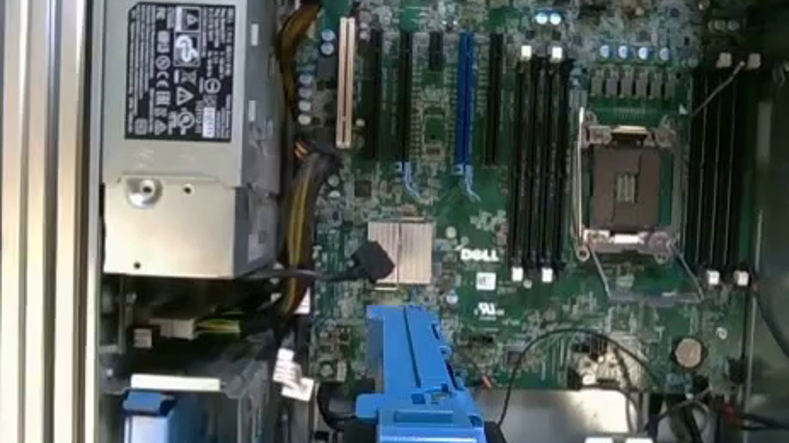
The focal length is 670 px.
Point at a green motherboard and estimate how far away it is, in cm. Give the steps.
Position in the image: (604, 50)
Opposite edges: (341, 171), (742, 171)
Size in pixels = 742 - 341 = 401 px
Real size ≈ 28.2 cm
Distance from the camera = focal length · real size / size in pixels = 670 · 28.2 / 401 = 47.1 cm
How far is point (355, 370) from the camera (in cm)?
47.7
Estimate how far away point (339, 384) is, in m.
0.478
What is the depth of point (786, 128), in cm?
44.1
